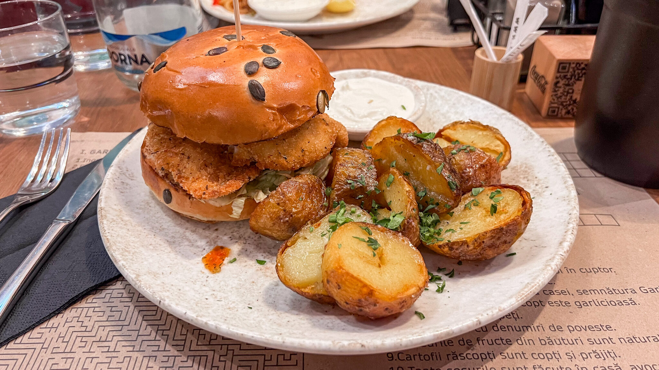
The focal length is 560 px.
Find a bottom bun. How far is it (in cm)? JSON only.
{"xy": [190, 201], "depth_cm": 34.3}
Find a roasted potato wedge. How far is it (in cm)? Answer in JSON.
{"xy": [484, 223], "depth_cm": 30.5}
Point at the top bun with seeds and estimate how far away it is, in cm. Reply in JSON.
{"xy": [236, 85], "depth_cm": 32.1}
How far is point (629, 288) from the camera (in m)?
0.32
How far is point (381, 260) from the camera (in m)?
0.27
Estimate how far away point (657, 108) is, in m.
0.36
